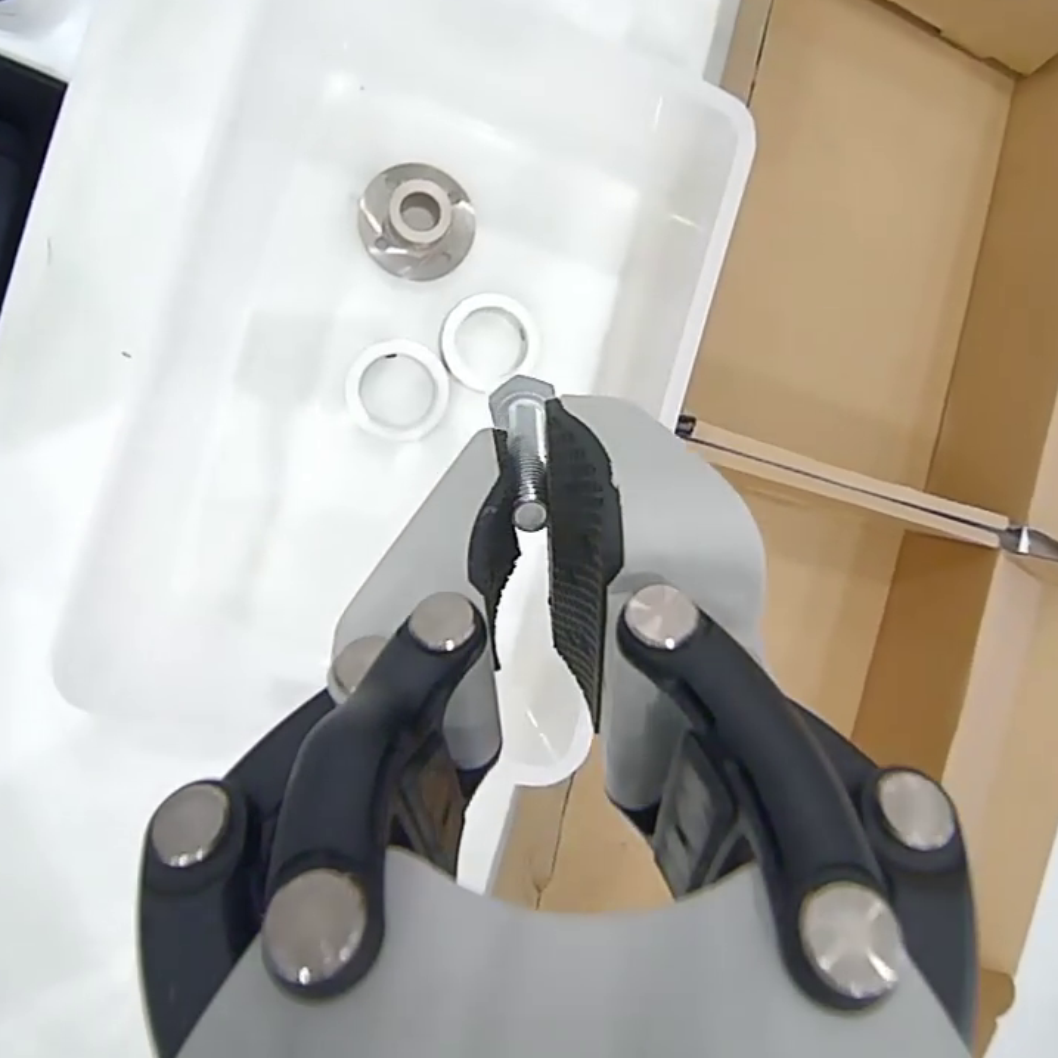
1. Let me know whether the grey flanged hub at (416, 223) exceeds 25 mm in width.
Yes
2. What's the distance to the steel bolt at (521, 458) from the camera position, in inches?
That's 4.9 in.
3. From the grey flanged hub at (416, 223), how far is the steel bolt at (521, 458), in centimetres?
I'd say 25.4 cm.
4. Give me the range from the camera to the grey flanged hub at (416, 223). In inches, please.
Looks like 13.5 in.
